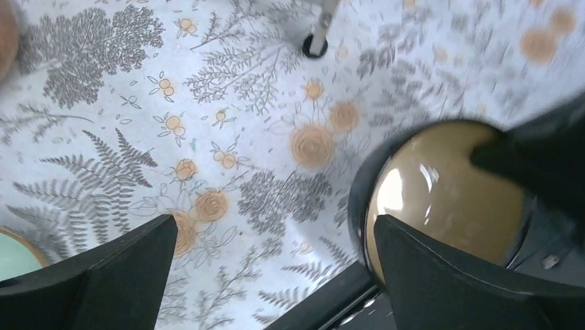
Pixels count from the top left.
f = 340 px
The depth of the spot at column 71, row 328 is 7.1 cm.
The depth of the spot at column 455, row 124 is 20.5 cm.
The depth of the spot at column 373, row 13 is 34.2 cm.
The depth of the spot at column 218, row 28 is 32.1 cm.
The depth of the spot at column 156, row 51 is 31.1 cm.
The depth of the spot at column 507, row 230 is 23.2 cm.
